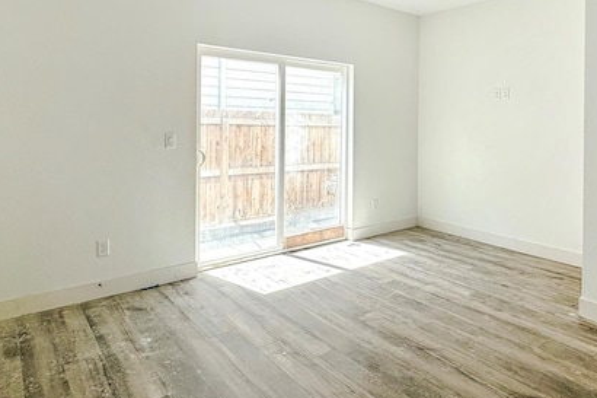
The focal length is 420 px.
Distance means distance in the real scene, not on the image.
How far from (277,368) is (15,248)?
211 cm

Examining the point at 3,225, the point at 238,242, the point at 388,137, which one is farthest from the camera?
the point at 388,137

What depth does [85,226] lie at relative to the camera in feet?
11.1

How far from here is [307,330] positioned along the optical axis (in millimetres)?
2942

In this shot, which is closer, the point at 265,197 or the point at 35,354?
the point at 35,354

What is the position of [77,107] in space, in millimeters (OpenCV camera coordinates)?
(-1680, -713, 3255)

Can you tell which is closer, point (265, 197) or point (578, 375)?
point (578, 375)

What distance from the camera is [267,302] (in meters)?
3.40

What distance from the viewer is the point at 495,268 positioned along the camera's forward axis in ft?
13.4

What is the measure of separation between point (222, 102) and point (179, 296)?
181cm

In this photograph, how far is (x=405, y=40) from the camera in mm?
5364

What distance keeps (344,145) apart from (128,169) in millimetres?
2547

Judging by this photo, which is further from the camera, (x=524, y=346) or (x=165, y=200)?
(x=165, y=200)

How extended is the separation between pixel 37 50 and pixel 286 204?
104 inches

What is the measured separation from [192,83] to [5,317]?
2.25m

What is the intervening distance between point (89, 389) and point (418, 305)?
2.26m

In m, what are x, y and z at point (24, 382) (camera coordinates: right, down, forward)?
(-1.46, 0.97, 2.40)

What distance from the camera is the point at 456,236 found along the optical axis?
529 cm

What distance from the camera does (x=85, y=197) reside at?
337cm

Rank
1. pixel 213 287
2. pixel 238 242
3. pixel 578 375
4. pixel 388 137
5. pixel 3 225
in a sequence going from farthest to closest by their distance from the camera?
pixel 388 137, pixel 238 242, pixel 213 287, pixel 3 225, pixel 578 375

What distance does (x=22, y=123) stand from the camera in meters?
3.08

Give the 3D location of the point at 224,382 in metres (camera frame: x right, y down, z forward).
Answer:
(-0.39, 0.98, 2.36)

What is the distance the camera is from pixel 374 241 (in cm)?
515
